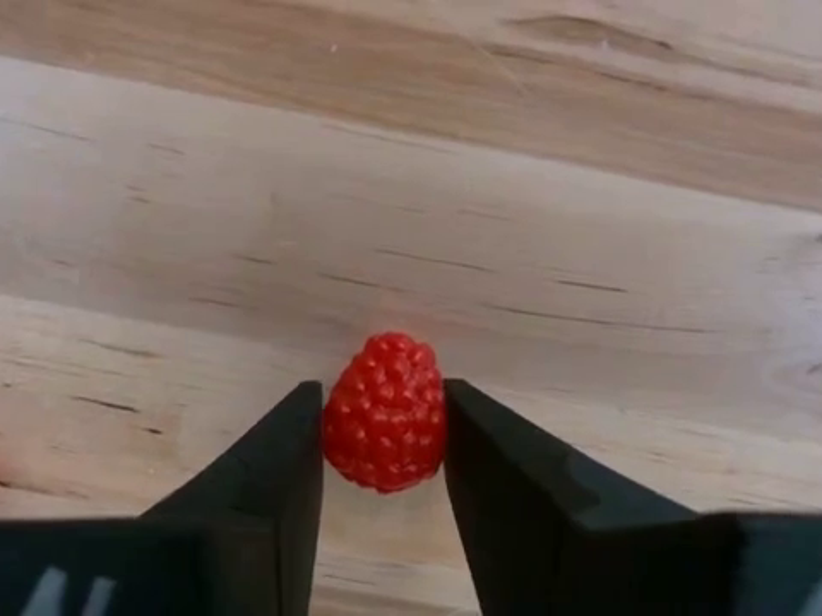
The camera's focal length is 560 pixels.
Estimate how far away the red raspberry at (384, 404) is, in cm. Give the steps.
True span ~ 2.8 cm
Opposite edges: (384, 332), (384, 493)
Span in the image = 493 - 332 = 161 px
Distance from the camera = focal length * true span / span in the image = 560 * 2.8 / 161 = 9.7 cm
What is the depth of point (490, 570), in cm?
7.9
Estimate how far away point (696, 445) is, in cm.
11.7
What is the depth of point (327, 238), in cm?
10.6
